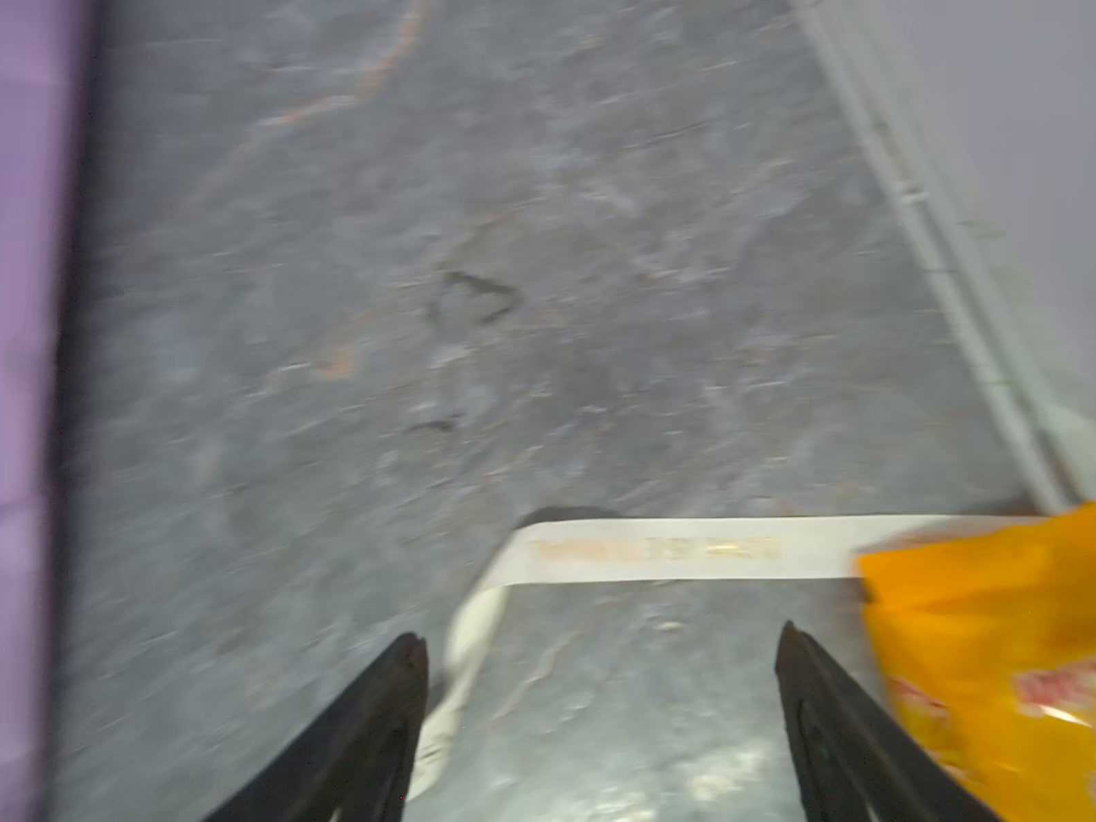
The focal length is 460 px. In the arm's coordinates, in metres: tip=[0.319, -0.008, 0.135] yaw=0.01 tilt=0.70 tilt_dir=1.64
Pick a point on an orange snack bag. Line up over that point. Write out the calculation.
Orange snack bag: pixel (1063, 638)
Spot straight below the gripper: (612, 578)
Offset right in the picture ~ 0.160 m
Offset up in the picture ~ -0.015 m
Picture right, in the arm's axes = (cos(yaw), sin(yaw)) = (cos(0.01), sin(0.01)) = (1.000, 0.010)
Picture up, in the arm's axes = (-sin(yaw), cos(yaw)) = (-0.010, 1.000)
Move = offset right * picture right + offset up * picture up = 0.160 * (1.000, 0.010) + (-0.015) * (-0.010, 1.000) = (0.160, -0.013) m
Goal = tip + move = (0.319, -0.008) + (0.160, -0.013) = (0.479, -0.021) m
Distance to move = sqrt(0.160**2 + (-0.013)**2) = 0.161 m
Lined up before moving (within 0.02 m)? 0.161 >= 0.02, so no
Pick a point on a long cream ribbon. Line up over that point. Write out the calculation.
Long cream ribbon: pixel (784, 546)
Spot straight below the gripper: (612, 578)
Offset right in the picture ~ 0.080 m
Offset up in the picture ~ 0.013 m
Picture right, in the arm's axes = (cos(yaw), sin(yaw)) = (cos(0.01), sin(0.01)) = (1.000, 0.010)
Picture up, in the arm's axes = (-sin(yaw), cos(yaw)) = (-0.010, 1.000)
Move = offset right * picture right + offset up * picture up = 0.080 * (1.000, 0.010) + 0.013 * (-0.010, 1.000) = (0.080, 0.014) m
Goal = tip + move = (0.319, -0.008) + (0.080, 0.014) = (0.399, 0.006) m
Distance to move = sqrt(0.080**2 + 0.014**2) = 0.081 m
Lined up before moving (within 0.02 m)? 0.081 >= 0.02, so no
